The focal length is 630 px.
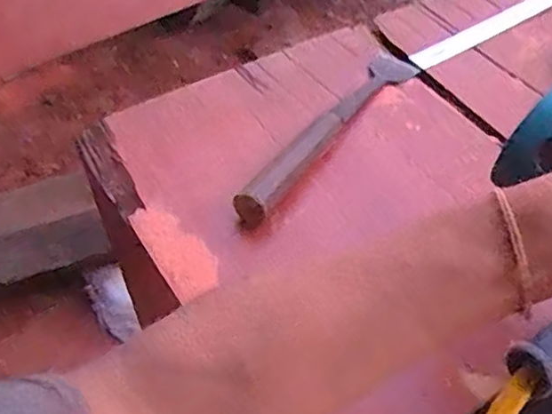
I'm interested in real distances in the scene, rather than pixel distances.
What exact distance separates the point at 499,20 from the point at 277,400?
2.059ft

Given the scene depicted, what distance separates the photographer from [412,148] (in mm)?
630

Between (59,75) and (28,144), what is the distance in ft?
0.881

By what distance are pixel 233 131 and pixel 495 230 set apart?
434 mm

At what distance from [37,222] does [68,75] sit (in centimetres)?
78.9

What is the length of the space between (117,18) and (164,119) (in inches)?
28.11

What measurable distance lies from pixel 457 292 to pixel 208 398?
119 mm

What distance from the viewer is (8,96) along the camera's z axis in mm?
2017

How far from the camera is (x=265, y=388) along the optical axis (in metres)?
0.280

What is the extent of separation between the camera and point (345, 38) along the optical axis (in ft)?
2.364

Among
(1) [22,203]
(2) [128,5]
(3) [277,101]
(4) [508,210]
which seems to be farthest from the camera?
(1) [22,203]

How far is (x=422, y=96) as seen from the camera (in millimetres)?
683

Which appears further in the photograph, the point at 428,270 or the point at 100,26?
the point at 100,26

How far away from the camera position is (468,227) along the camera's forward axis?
0.275 m

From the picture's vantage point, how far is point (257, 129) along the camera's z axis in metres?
0.669

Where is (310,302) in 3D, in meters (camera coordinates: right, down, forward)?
(0.015, 0.042, 0.281)

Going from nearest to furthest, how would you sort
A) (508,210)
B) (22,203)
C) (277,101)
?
(508,210), (277,101), (22,203)

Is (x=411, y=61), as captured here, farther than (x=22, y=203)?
No

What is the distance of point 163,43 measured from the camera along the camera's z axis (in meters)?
2.224

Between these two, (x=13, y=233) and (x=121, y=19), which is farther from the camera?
(x=13, y=233)

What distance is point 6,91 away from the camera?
6.531 ft

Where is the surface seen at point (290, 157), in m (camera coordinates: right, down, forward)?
(0.013, -0.047, 0.600)

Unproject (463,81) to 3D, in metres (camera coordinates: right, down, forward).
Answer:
(0.209, -0.140, 0.711)
